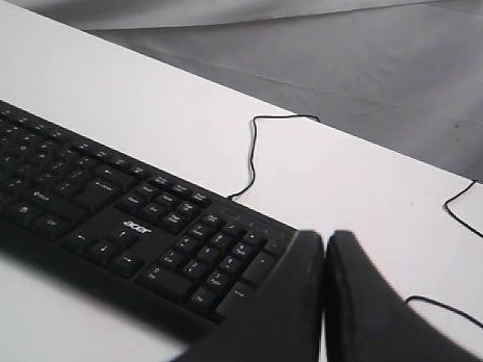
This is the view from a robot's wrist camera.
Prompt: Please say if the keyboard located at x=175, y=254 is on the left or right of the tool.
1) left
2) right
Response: 1) left

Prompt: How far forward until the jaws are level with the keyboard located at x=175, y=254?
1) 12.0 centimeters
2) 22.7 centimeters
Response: 2) 22.7 centimeters

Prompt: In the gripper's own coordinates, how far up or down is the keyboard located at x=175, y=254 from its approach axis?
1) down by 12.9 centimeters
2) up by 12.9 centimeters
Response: 1) down by 12.9 centimeters

